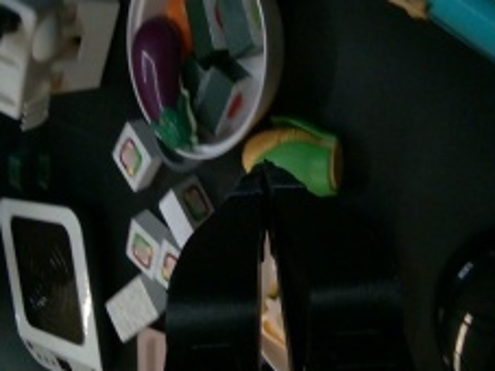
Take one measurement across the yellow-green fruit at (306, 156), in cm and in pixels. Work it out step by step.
Real size ≈ 6.3 cm
Endpoints: (252, 137), (340, 169)
Apparent size = sqrt((340 - 252)^2 + (169 - 137)^2) = 94 px
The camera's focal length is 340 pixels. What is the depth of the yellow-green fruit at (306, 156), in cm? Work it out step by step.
Distance from the camera = focal length * real size / apparent size = 340 * 6.3 / 94 = 22.8 cm
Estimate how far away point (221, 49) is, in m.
0.24
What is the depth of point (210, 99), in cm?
24.2
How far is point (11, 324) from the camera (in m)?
0.49
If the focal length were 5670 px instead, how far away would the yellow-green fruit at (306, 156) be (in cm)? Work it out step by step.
Distance from the camera = focal length * real size / apparent size = 5670 * 6.3 / 94 = 380.0 cm
